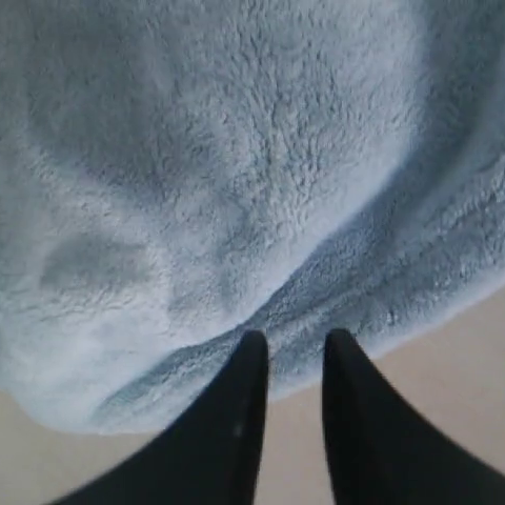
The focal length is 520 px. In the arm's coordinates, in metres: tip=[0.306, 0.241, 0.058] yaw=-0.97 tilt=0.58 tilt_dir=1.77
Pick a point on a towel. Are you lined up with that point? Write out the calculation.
Towel: at (315, 184)
Where the gripper would land: (377, 314)
Gap right in the picture ≈ -0.021 m
Gap up in the picture ≈ 0.041 m
Picture right, in the arm's axes = (cos(yaw), sin(yaw)) = (cos(-0.97), sin(-0.97)) = (0.565, -0.825)
Picture up, in the arm's axes = (-sin(yaw), cos(yaw)) = (0.825, 0.565)
Move = gap right × picture right + gap up × picture up = -0.021 × (0.565, -0.825) + 0.041 × (0.825, 0.565) = (0.022, 0.040) m
New position = tip + move = (0.306, 0.241) + (0.022, 0.040) = (0.328, 0.281) m
Distance to move = √(0.022² + 0.040²) = 0.046 m
Lined up (within 0.02 m)? 0.046 ≥ 0.02, so no
